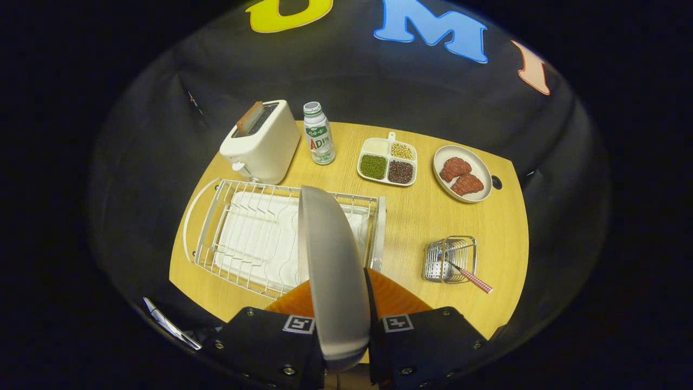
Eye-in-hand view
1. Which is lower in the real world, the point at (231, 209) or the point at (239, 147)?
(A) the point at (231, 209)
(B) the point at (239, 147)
(A)
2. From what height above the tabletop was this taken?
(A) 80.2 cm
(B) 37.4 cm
(B)
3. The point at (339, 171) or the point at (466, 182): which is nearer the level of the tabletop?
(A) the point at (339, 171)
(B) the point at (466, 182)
(A)
